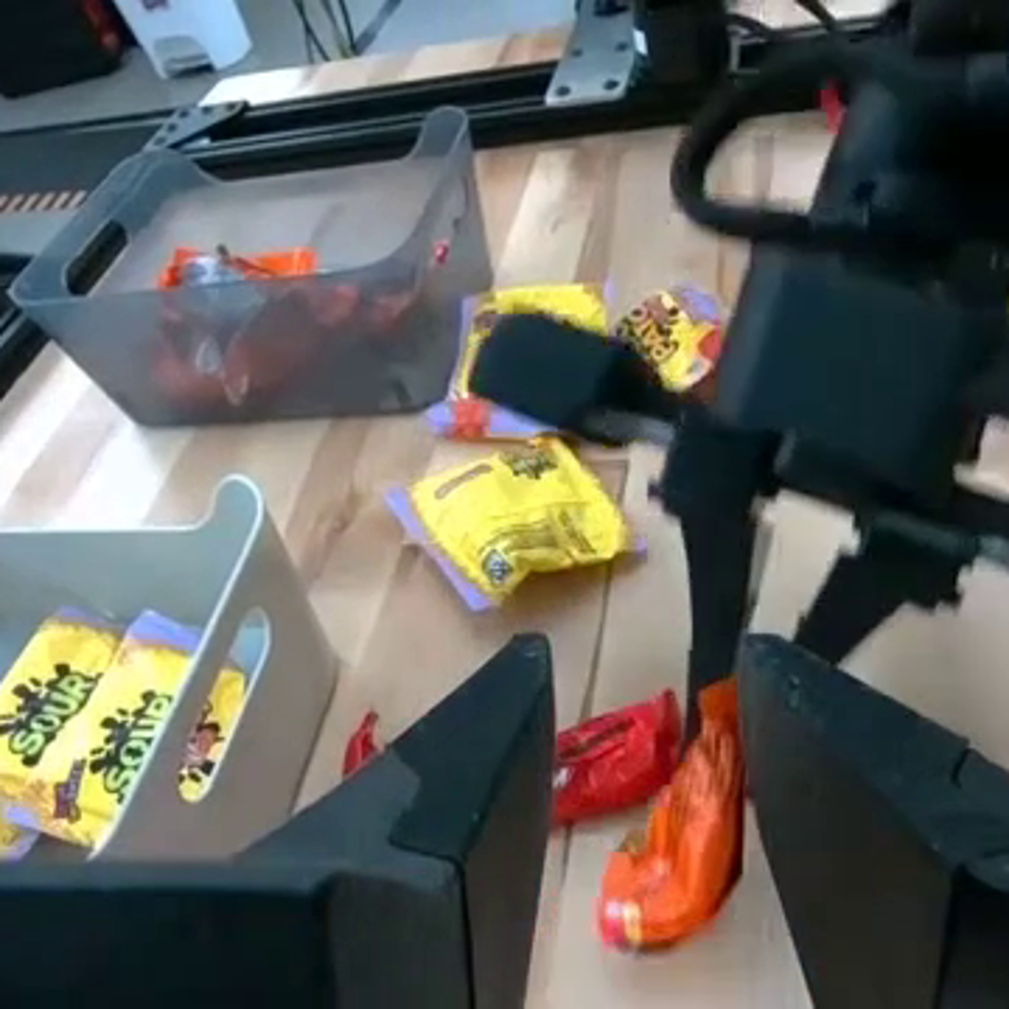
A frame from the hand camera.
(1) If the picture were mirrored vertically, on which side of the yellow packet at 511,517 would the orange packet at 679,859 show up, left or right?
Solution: right
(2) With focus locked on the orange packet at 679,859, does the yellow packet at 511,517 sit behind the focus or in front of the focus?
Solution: behind the focus
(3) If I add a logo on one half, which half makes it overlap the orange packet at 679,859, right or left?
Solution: right
